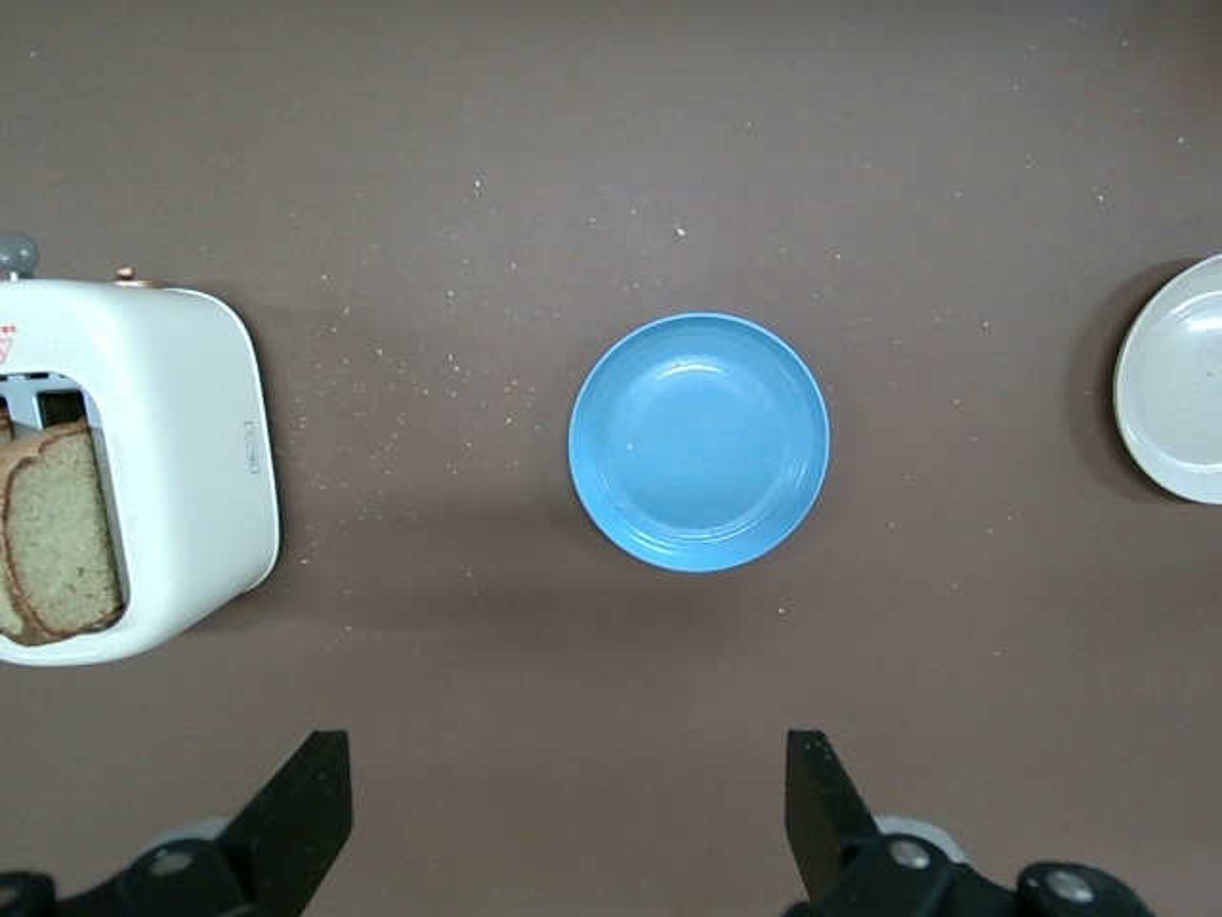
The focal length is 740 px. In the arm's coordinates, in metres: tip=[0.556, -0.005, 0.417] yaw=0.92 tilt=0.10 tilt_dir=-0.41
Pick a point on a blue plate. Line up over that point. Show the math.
Blue plate: at (699, 442)
Where the gripper would land: (591, 448)
Gap right in the picture: about 0.083 m
Gap up in the picture: about 0.003 m
Picture right, in the arm's axes = (cos(yaw), sin(yaw)) = (cos(0.92), sin(0.92)) = (0.606, 0.796)
Picture up, in the arm's axes = (-sin(yaw), cos(yaw)) = (-0.796, 0.606)
Move = gap right * picture right + gap up * picture up = 0.083 * (0.606, 0.796) + 0.003 * (-0.796, 0.606) = (0.048, 0.068) m
New position = tip + move = (0.556, -0.005) + (0.048, 0.068) = (0.604, 0.063) m
Distance to move = sqrt(0.048^2 + 0.068^2) = 0.083 m
Lined up before the move (within 0.02 m)? 0.083 >= 0.02, so no
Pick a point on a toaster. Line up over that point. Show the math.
Toaster: at (165, 469)
Where the gripper would land: (591, 448)
Gap right in the picture: about -0.245 m
Gap up in the picture: about 0.016 m (measured in the arm's xy plane; from this camera angle, the point appears below the landing spot)
Picture right, in the arm's axes = (cos(yaw), sin(yaw)) = (cos(0.92), sin(0.92)) = (0.606, 0.796)
Picture up, in the arm's axes = (-sin(yaw), cos(yaw)) = (-0.796, 0.606)
Move = gap right * picture right + gap up * picture up = -0.245 * (0.606, 0.796) + 0.016 * (-0.796, 0.606) = (-0.161, -0.185) m
New position = tip + move = (0.556, -0.005) + (-0.161, -0.185) = (0.395, -0.190) m
Distance to move = sqrt((-0.161)^2 + (-0.185)^2) = 0.245 m
Lined up before the move (within 0.02 m)? 0.245 >= 0.02, so no
